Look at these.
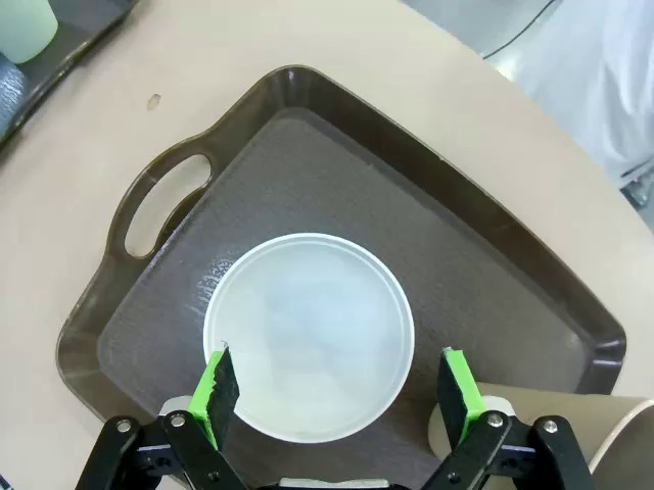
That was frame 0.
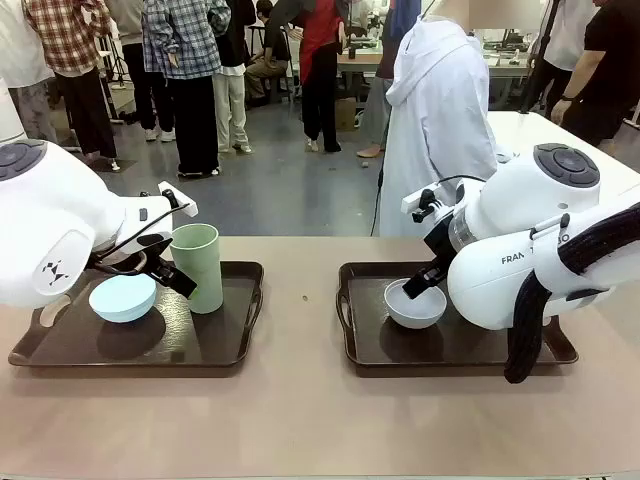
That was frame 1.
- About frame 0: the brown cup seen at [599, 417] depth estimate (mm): 110
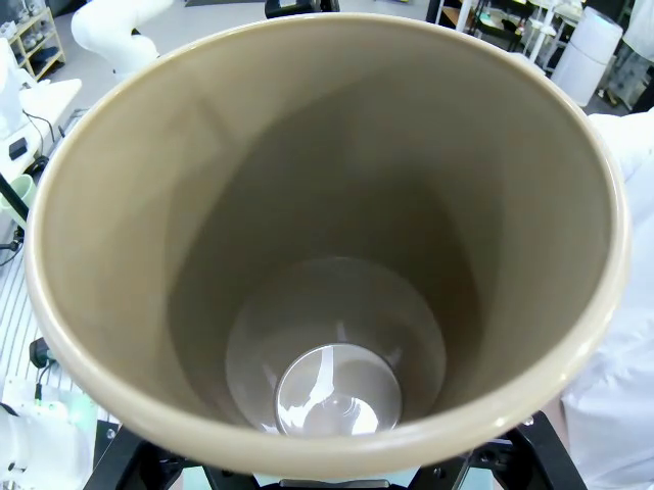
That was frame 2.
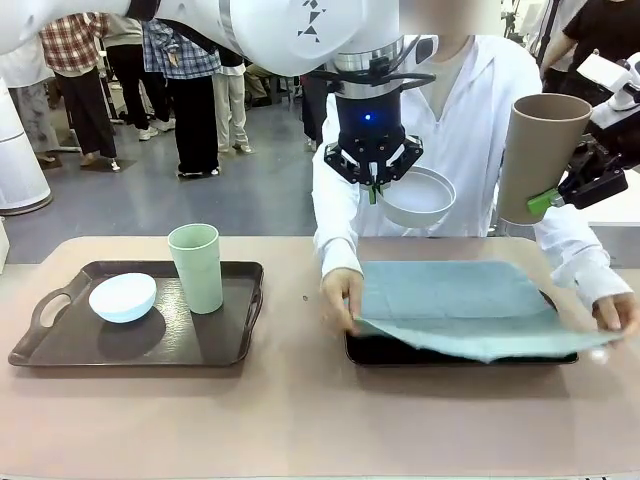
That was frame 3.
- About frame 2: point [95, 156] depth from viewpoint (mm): 77
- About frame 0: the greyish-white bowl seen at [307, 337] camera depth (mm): 214
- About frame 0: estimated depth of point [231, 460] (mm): 221
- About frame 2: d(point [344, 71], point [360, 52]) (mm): 8
